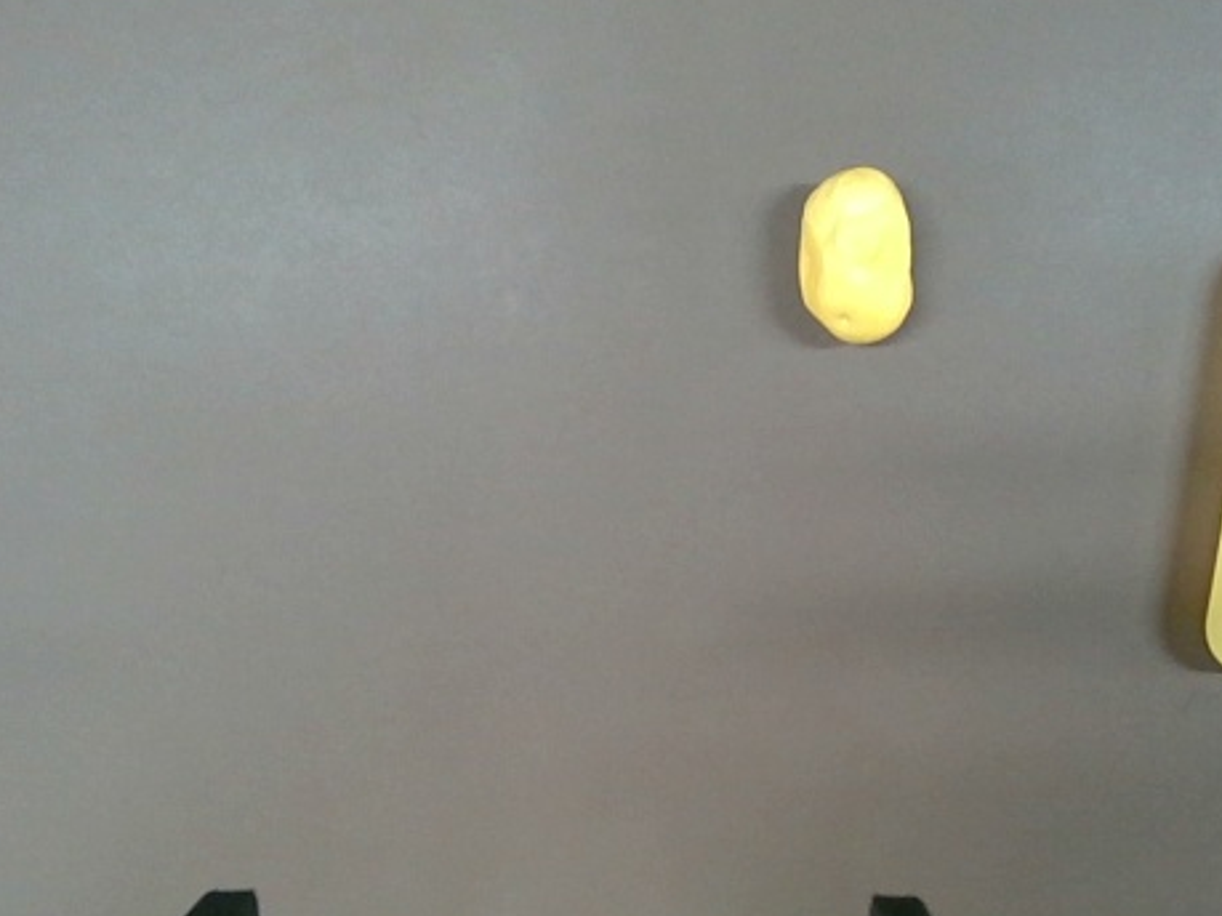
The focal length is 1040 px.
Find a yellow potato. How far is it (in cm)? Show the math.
Pixel: (855, 230)
Edges: (855, 169), (855, 342)
Apparent size = 342 - 169 = 173 px
Physical size ≈ 9.0 cm
Distance from the camera = focal length · physical size / apparent size = 1040 · 9.0 / 173 = 54.1 cm
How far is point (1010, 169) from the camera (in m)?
0.578
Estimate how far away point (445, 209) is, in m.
0.600
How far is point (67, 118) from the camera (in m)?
0.601
